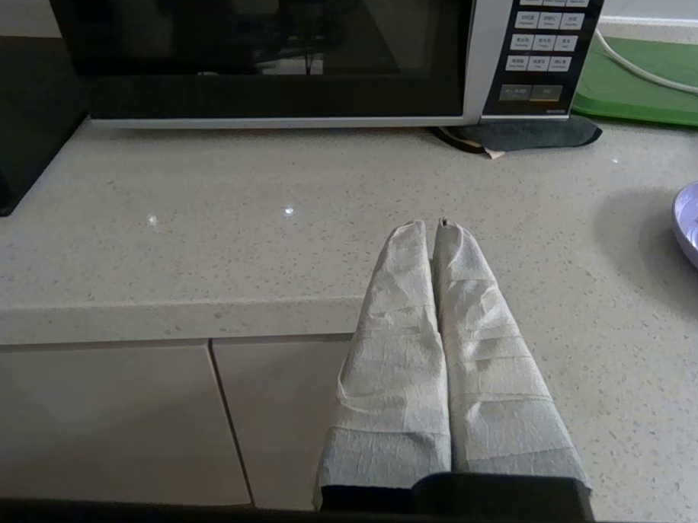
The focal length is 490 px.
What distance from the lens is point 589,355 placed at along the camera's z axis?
32.1cm

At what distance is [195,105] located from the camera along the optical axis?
0.475 m

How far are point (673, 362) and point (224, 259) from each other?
0.331 metres

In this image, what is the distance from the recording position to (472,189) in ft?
1.525

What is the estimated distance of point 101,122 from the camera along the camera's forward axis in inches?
18.90

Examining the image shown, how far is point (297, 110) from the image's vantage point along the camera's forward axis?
484 millimetres

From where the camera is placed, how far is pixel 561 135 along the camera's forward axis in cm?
51.8

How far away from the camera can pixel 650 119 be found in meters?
0.577

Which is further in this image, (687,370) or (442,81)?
(442,81)

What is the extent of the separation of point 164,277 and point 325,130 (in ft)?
0.843

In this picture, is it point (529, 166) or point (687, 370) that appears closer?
point (687, 370)

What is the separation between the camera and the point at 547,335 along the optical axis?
0.332m

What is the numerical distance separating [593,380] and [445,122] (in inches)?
11.70

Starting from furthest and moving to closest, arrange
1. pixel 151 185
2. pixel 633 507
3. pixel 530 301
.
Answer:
pixel 151 185 → pixel 530 301 → pixel 633 507

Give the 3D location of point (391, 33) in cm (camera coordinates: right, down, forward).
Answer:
(3.9, -20.5, 44.2)

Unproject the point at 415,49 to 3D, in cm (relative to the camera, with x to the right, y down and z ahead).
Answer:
(6.2, -19.6, 45.1)

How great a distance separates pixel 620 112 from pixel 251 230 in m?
0.472
